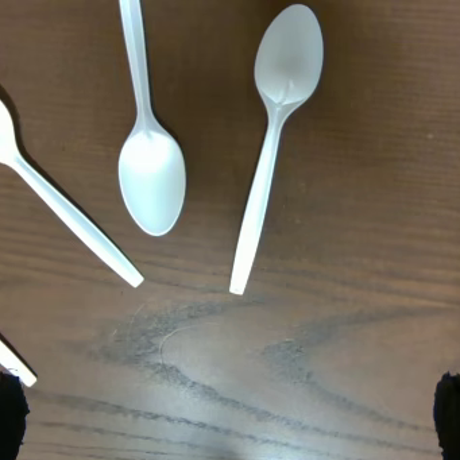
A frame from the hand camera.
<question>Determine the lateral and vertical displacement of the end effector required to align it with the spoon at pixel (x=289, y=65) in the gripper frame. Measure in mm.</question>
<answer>right: 36; up: 54</answer>
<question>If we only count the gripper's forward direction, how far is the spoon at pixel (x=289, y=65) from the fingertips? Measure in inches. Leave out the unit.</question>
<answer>8</answer>
